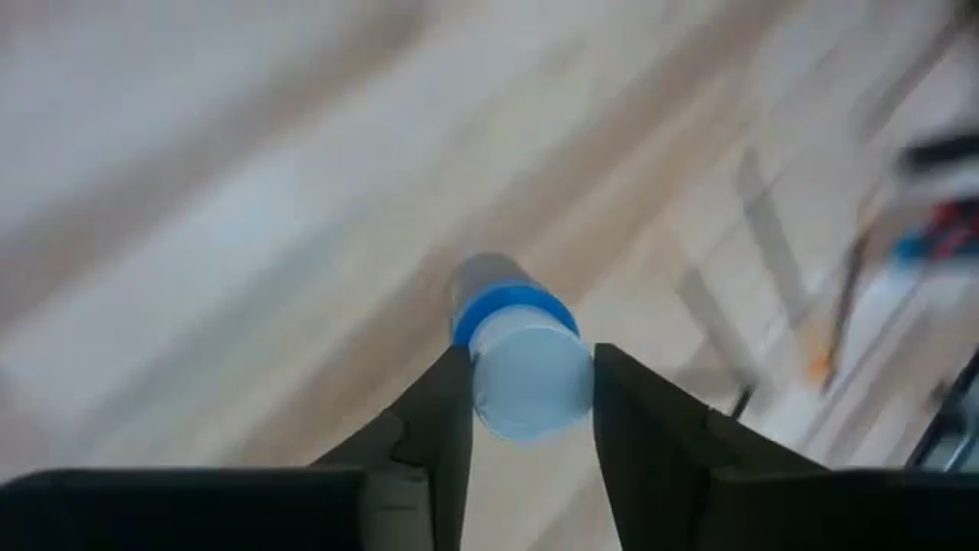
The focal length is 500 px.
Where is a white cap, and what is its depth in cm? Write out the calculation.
Pixel: (531, 357)
Edges: (527, 306), (538, 438)
Size in pixels = sqrt((538 - 527)**2 + (438 - 306)**2) = 132 px
Real size ~ 2.9 cm
Depth = focal length * real size / size in pixels = 500 * 2.9 / 132 = 11.0 cm
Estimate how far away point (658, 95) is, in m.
0.344
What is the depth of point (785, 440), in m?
0.379
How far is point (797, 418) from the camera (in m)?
0.384
